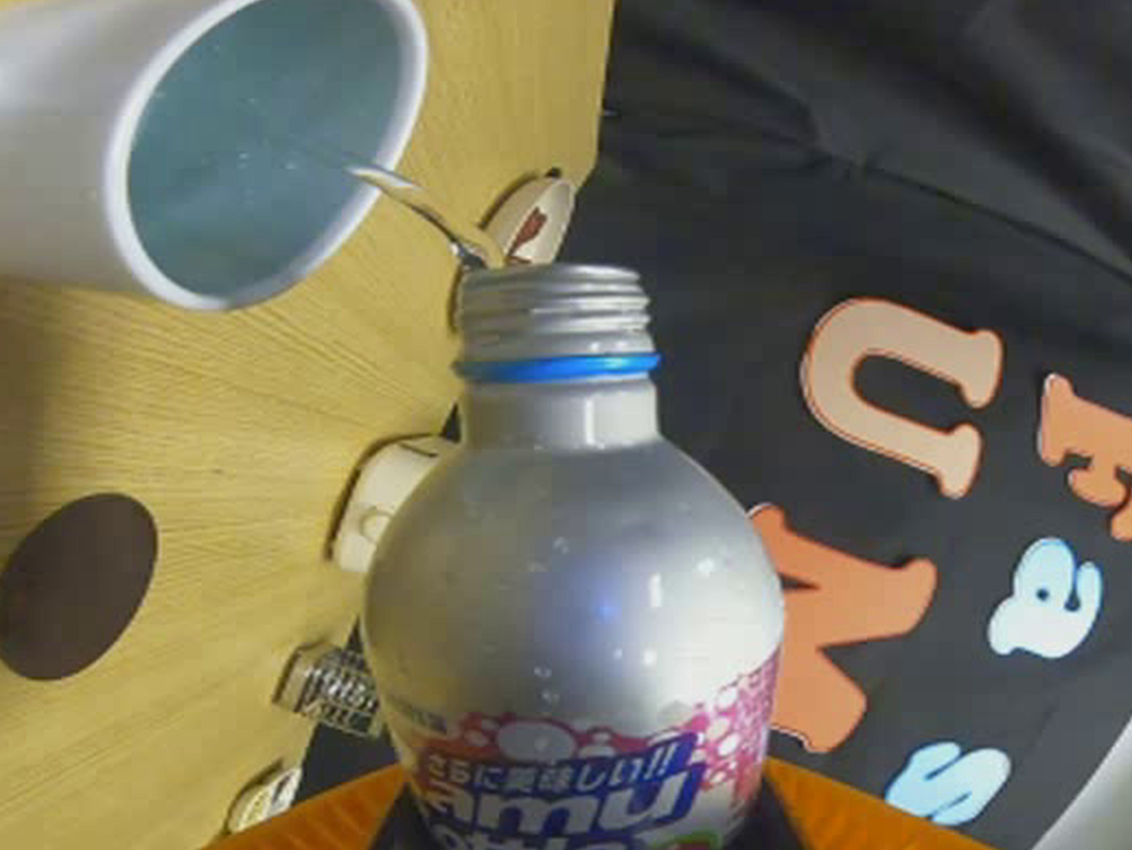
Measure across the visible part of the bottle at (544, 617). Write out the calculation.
Real size ≈ 5.9 cm
Edges: (365, 591), (779, 652)
Size in pixels = √((779 - 365)² + (652 - 591)²) = 418 px
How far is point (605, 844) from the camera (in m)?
0.098
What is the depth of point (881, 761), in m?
0.845
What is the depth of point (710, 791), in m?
0.102
